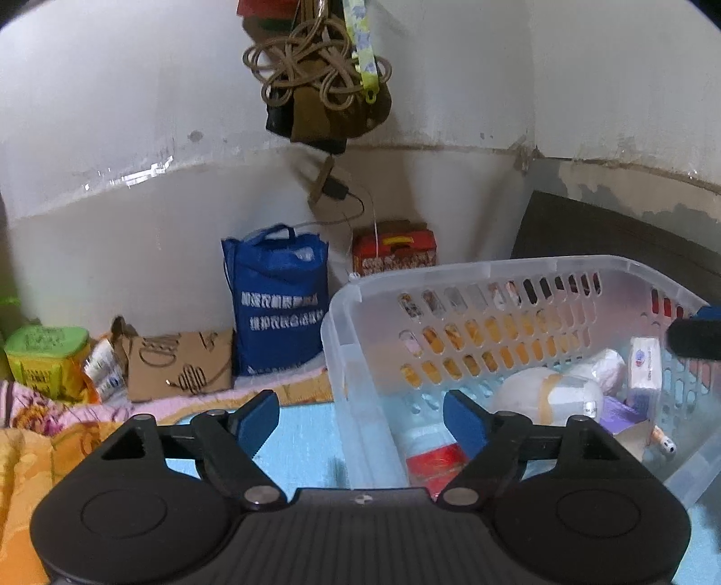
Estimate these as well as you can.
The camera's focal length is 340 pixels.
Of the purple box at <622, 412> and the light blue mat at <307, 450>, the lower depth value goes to the purple box.
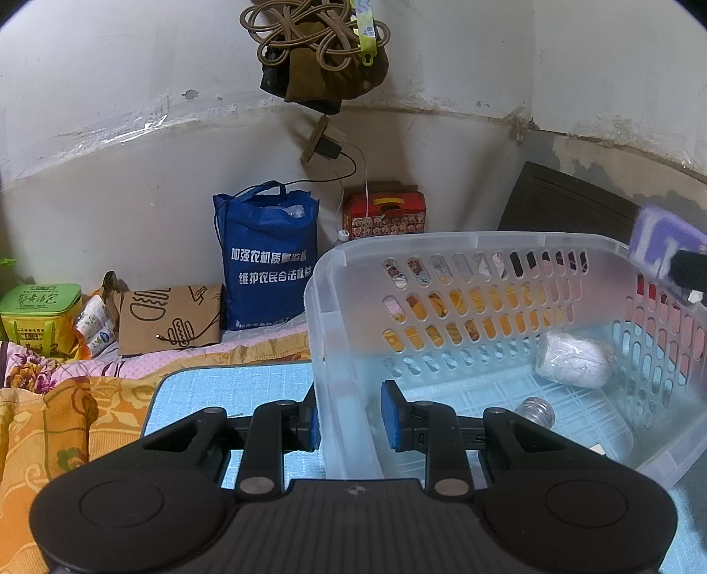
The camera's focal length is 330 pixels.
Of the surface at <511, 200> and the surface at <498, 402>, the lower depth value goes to the surface at <498, 402>.
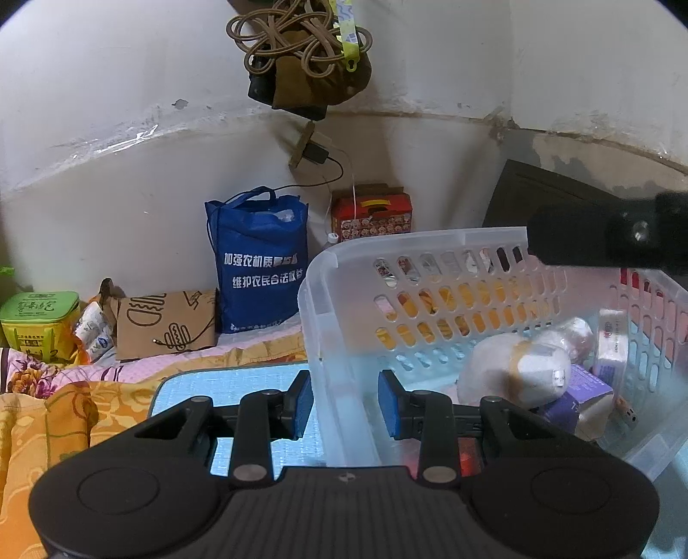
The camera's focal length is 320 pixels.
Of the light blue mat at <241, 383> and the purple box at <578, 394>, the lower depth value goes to the purple box.
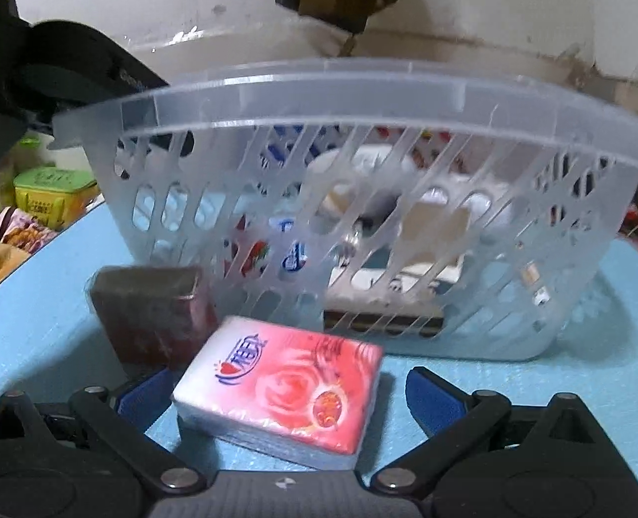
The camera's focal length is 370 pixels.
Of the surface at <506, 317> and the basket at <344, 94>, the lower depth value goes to the basket at <344, 94>.
